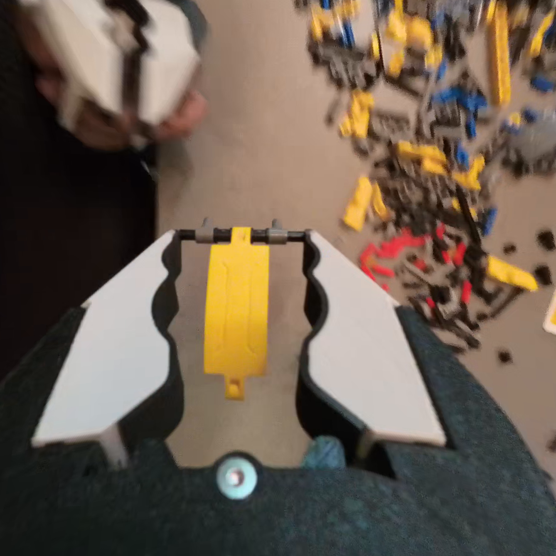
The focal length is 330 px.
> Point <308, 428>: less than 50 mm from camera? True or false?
False
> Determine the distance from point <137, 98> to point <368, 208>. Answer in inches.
~7.0 in
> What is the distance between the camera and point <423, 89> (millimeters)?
~262 mm
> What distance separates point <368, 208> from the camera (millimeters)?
~263 mm
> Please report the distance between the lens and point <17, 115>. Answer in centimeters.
~17.8 cm
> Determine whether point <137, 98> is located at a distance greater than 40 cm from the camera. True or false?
False
